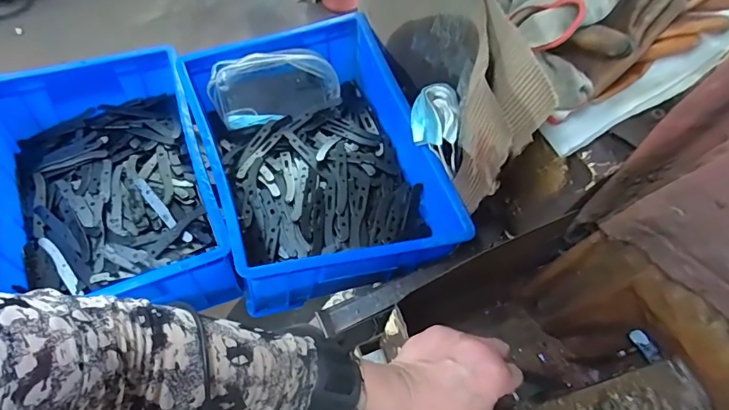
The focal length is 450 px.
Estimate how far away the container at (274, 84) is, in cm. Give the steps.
Opposite edges: (210, 99), (334, 70)
Actual size ≈ 20.8 cm
Apparent size = sqrt((334 - 210)^2 + (99 - 70)^2) = 127 px
Depth = focal length * actual size / apparent size = 450 * 20.8 / 127 = 73.7 cm
